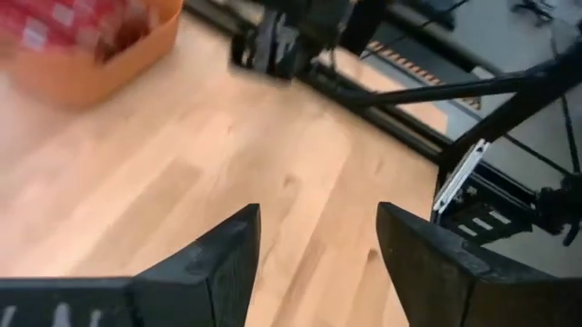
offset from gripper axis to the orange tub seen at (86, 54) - Left by 253 mm, up by 62 mm.
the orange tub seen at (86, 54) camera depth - 341 mm.
